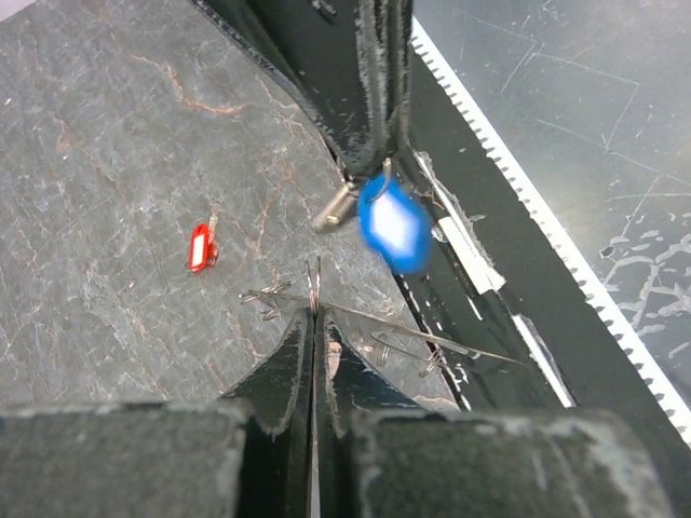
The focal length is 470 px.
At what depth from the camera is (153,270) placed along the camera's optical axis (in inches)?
17.04

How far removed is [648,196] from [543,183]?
0.240 feet

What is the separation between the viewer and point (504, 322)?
1.161 feet

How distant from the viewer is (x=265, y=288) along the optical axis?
0.403 metres

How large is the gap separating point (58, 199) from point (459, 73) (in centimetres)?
42.9

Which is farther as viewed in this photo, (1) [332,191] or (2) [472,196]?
(1) [332,191]

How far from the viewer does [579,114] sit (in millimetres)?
390

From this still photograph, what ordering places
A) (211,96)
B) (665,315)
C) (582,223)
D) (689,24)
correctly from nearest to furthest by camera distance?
1. (665,315)
2. (582,223)
3. (689,24)
4. (211,96)

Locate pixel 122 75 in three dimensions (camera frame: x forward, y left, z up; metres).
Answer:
(0.524, 0.258, 0.213)

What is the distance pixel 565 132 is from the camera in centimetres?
38.8

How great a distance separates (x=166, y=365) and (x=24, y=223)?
248 millimetres

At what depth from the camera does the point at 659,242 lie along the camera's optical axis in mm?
347

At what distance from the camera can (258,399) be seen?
0.080 meters

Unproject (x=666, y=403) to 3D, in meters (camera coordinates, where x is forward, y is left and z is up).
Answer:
(0.316, -0.211, -0.095)

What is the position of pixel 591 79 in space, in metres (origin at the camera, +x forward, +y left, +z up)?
(0.398, -0.204, 0.150)

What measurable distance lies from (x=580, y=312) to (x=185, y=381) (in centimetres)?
31.7

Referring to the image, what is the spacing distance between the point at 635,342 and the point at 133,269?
42.1 cm

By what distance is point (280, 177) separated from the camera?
1.426 ft

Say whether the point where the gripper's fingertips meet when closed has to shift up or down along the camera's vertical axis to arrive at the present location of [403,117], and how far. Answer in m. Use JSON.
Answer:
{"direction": "up", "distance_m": 0.055}

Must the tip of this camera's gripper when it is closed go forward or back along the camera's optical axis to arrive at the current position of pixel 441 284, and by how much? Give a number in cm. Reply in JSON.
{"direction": "forward", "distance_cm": 22.4}

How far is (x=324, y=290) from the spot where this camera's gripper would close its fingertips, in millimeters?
243

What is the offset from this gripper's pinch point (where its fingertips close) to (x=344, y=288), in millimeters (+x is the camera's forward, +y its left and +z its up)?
(239, -9, -6)

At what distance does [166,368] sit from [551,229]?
33.7 cm

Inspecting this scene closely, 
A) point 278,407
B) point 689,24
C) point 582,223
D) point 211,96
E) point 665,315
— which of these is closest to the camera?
point 278,407

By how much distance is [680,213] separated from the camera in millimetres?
350
